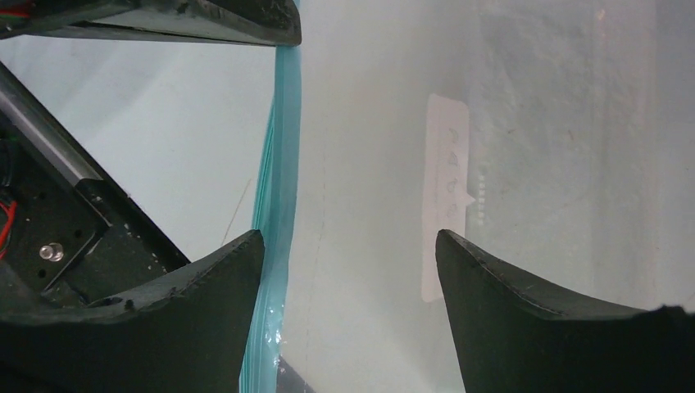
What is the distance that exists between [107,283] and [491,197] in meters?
0.278

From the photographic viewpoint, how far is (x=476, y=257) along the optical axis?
4.27 inches

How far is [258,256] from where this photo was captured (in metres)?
0.142

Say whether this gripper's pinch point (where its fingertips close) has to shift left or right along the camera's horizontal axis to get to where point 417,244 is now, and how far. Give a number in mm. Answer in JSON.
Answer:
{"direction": "right", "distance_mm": 45}

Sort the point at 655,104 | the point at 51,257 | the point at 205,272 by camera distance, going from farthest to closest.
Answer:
the point at 51,257 > the point at 655,104 > the point at 205,272

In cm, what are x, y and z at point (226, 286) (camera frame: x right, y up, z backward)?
(-3.7, -2.7, -10.6)

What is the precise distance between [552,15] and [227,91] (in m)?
0.228

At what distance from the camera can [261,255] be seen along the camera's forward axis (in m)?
0.146

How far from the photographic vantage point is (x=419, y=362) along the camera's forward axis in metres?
0.232

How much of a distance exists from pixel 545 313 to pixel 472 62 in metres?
0.207

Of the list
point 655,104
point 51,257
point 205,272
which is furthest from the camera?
point 51,257

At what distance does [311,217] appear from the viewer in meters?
0.243

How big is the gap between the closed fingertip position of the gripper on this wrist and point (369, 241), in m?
0.091

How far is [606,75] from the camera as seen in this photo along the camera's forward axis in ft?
0.741

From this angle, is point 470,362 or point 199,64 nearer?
point 470,362

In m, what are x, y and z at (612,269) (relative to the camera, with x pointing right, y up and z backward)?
(0.167, -0.046, -0.221)

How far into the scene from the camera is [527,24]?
0.232m

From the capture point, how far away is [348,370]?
0.237 metres

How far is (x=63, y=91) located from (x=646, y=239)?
42.2 centimetres

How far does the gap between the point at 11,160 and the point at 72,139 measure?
40 millimetres

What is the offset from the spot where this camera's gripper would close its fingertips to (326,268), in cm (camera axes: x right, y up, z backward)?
(-1.6, -3.1, -9.1)

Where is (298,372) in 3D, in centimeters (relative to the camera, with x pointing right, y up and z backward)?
(-3.5, -12.0, -24.1)

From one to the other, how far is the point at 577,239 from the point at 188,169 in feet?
0.882

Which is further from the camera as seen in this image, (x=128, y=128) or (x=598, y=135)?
(x=128, y=128)

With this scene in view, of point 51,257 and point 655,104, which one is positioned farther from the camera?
point 51,257

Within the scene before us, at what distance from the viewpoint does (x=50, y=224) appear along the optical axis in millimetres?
254

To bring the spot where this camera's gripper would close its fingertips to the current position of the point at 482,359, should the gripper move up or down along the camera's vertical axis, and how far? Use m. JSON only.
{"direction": "down", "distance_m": 0.028}
